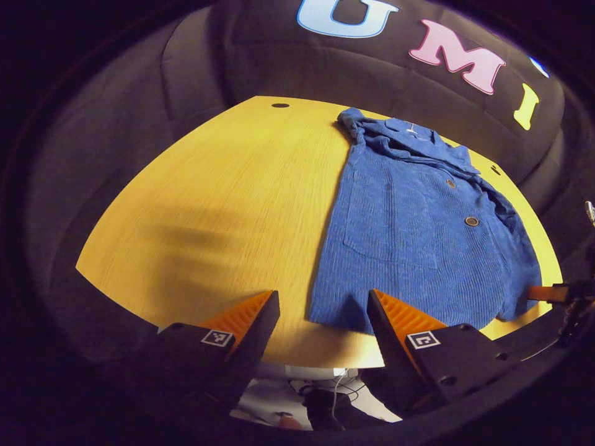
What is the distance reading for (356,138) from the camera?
330 millimetres

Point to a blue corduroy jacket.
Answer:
(423, 235)

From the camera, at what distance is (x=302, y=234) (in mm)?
204

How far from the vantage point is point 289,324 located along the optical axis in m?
0.14

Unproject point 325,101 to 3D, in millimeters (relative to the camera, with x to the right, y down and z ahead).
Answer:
(74, -454, 530)

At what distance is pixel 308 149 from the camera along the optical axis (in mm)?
319

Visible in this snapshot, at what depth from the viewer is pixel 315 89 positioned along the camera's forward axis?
497 millimetres

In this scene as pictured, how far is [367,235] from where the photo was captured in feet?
0.66

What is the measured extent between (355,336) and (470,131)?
0.75m

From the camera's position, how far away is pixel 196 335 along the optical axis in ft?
0.24

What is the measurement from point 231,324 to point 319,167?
25.5 cm

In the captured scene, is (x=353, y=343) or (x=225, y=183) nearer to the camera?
(x=353, y=343)

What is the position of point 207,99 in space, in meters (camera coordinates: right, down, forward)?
(-0.372, -0.545, 0.573)

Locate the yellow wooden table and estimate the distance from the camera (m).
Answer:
[224,204], 0.228 m

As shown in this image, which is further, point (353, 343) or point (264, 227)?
point (264, 227)

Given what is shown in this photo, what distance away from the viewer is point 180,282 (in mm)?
163

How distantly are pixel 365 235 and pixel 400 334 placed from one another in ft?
0.45

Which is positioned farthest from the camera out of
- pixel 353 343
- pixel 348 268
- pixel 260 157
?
pixel 260 157

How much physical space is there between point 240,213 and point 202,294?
0.11m
